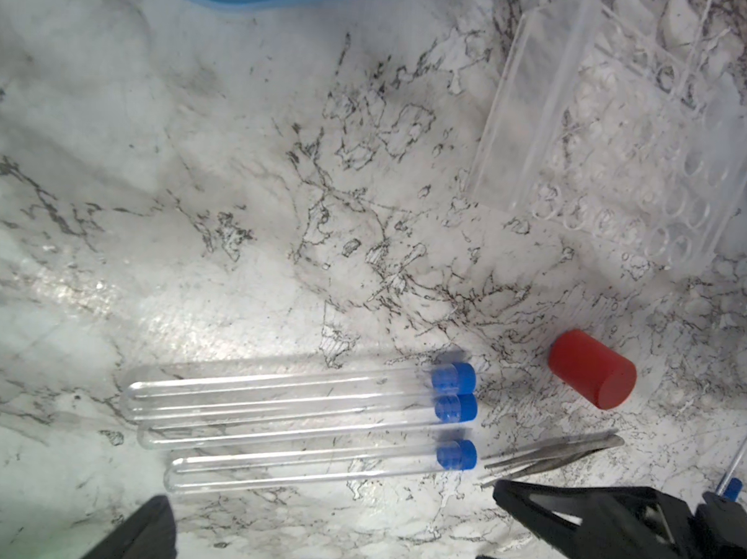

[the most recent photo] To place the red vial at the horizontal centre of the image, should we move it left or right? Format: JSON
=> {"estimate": "left"}
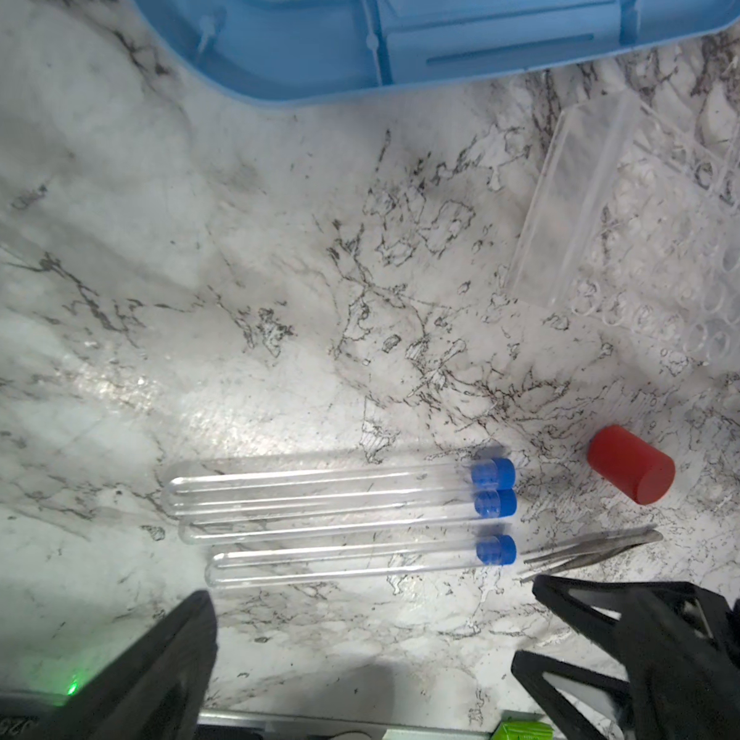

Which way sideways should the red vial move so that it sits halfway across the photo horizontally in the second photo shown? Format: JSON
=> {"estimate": "left"}
